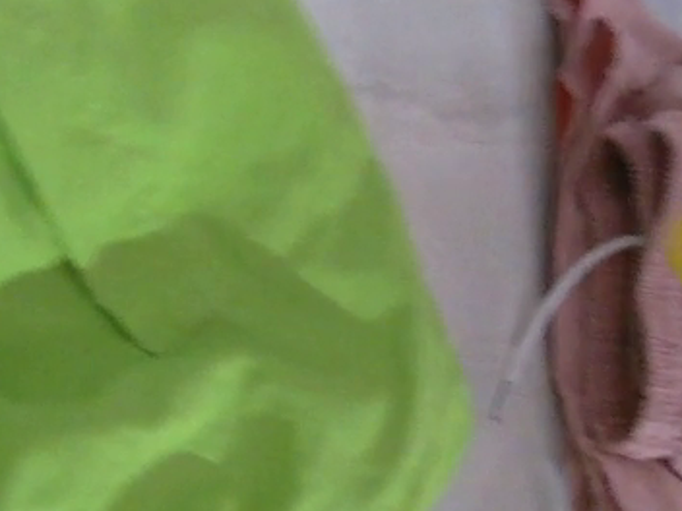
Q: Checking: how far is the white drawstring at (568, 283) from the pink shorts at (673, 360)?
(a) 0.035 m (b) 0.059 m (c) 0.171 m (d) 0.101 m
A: b
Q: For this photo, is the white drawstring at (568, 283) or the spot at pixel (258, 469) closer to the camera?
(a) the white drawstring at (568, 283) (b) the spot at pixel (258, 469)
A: b
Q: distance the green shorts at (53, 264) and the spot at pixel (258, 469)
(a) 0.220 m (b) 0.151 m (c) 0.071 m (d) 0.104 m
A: c
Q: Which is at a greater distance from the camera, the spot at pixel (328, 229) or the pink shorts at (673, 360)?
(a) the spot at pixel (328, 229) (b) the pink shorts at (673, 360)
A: b
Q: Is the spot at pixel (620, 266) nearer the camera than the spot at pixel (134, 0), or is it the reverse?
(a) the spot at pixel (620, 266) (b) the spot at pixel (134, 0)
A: b
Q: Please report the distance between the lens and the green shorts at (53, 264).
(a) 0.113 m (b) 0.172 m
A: b
